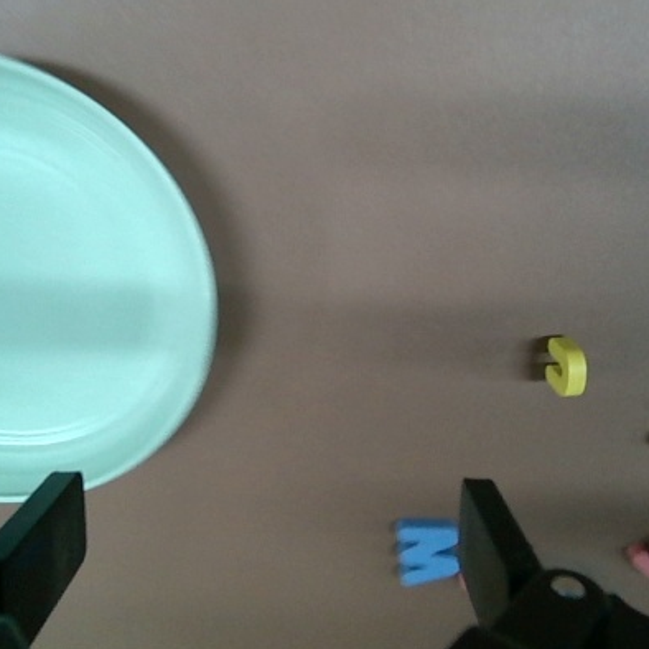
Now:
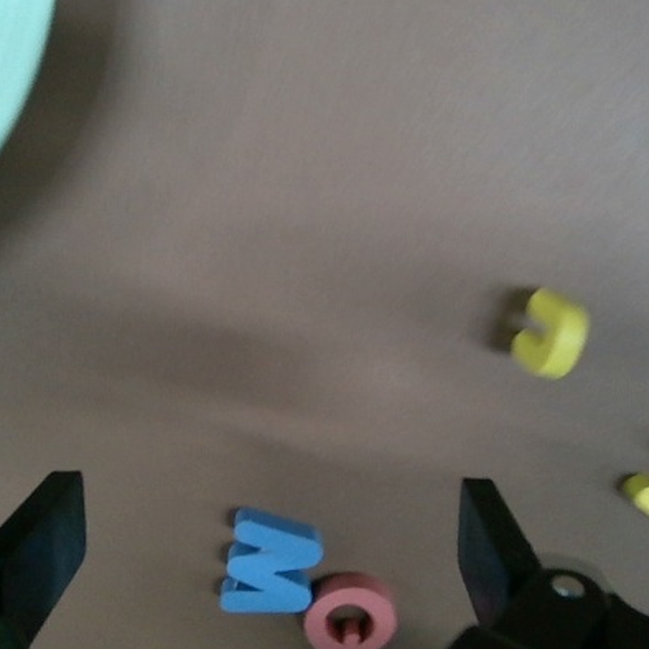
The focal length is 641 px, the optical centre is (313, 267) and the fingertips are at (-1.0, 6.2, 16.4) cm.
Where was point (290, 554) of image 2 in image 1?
[438, 541]
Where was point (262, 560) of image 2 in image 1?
[421, 549]
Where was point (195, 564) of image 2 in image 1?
[378, 560]
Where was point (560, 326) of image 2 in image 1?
[568, 363]
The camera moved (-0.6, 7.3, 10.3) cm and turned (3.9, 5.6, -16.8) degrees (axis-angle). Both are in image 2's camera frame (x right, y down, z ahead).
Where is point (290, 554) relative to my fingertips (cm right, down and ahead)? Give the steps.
In image 1: (438, 541)
Lens distortion: small
Without the rotation = (438, 541) rotated by (-3.9, -5.6, 16.8) degrees = (285, 607)
Parallax in y = 607 - 554 = 53 px
Pixels from centre = 607 - 267 = 340 px
Depth = (focal length * move down - pixels from centre * move ahead) / parallax = (641 * 7.3 - 340 * 10.3) / 53 = (4679.3 - 3502) / 53 = 1177.3 / 53 = 22.2 cm
Right of the camera = (x - centre x) * depth / focal length = (290 - 313) * 22.2 / 641 = -0.8 cm
Down from the camera = (y - centre y) * depth / focal length = (554 - 267) * 22.2 / 641 = 9.9 cm
Offset = (right, down, depth) - fingertips = (-0.8, 9.9, 22.2) - (-1.0, 6.2, 16.4) = (0.2, 3.7, 5.8) cm
If I closed now, would that point be between the fingertips? no
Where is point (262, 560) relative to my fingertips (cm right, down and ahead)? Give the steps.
In image 1: (421, 549)
Lens distortion: small
Without the rotation = (421, 549) rotated by (-3.9, -5.6, 16.8) degrees = (266, 611)
Parallax in y = 611 - 560 = 51 px
Pixels from centre = 611 - 267 = 344 px
Depth = (focal length * move down - pixels from centre * move ahead) / parallax = (641 * 7.3 - 344 * 10.3) / 51 = (4679.3 - 3543.2) / 51 = 1136.1 / 51 = 22.3 cm
Right of the camera = (x - centre x) * depth / focal length = (262 - 313) * 22.3 / 641 = -1.8 cm
Down from the camera = (y - centre y) * depth / focal length = (560 - 267) * 22.3 / 641 = 10.2 cm
Offset = (right, down, depth) - fingertips = (-1.8, 10.2, 22.3) - (-1.0, 6.2, 16.4) = (-0.8, 4.0, 5.9) cm
If I closed now, would that point be between the fingertips? no
